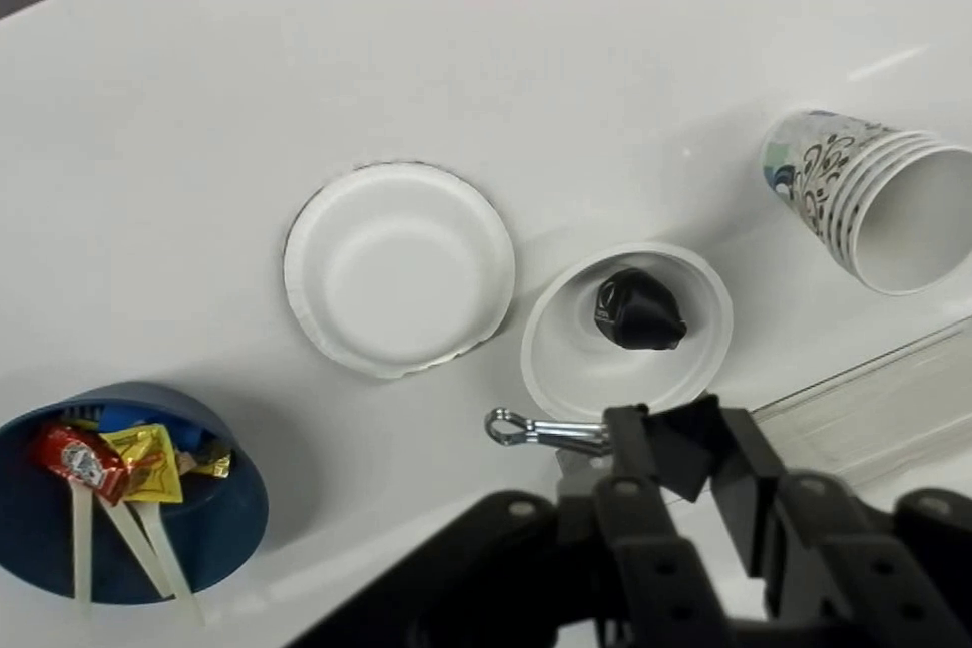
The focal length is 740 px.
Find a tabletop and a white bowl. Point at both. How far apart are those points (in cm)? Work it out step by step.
Tabletop: at (153, 201), depth ≈ 44.1 cm
White bowl: at (565, 370), depth ≈ 55.4 cm
Offset across the image ≈ 26.9 cm
Depth offset = 55.4 − 44.1 = 11.3 cm
Distance = √(offset across the image² + depth offset²) = √(26.9² + 11.3²) = 29.2 cm
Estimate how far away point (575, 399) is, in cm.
55.9
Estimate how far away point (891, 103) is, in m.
0.507
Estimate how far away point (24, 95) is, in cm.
39.7
